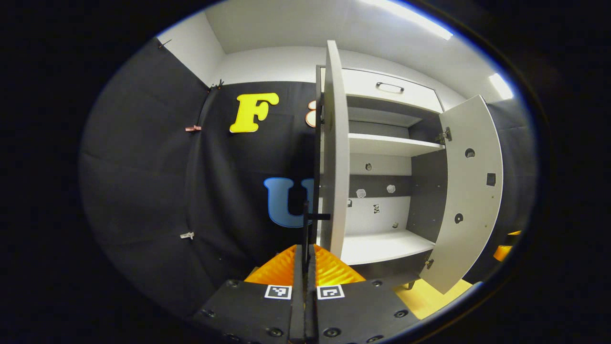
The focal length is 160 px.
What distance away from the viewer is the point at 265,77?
2.907 feet

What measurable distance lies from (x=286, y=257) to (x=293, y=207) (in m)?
0.689

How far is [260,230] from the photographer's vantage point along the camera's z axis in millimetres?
778

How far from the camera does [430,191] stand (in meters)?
0.485

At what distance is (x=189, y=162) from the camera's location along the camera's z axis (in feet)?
2.247

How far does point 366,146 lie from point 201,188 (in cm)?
86.9

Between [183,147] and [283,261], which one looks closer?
[283,261]

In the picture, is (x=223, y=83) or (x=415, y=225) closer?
(x=415, y=225)

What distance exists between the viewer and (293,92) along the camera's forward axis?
0.855 metres

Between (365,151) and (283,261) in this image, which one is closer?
(283,261)

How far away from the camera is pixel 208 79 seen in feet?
2.898

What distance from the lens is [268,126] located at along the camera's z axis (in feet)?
2.675

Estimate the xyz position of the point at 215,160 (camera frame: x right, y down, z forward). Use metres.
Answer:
(-0.497, -0.082, 0.752)

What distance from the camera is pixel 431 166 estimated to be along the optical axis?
482 millimetres

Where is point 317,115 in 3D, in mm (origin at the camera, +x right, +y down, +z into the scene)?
(37, -193, 415)

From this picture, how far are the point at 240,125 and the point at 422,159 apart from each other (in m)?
0.981

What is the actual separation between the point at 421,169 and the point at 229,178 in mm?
984
